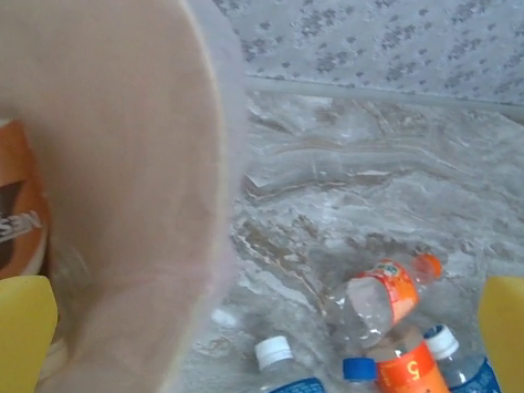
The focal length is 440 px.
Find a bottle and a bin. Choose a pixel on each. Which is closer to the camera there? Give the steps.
Bottle: pixel (363, 308), depth: about 40.3 cm
Bin: pixel (46, 16), depth: about 21.7 cm
Compare the depths: 21.7 < 40.3
Closer: bin
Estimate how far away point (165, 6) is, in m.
0.159
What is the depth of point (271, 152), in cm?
50.8
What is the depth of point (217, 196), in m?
0.126
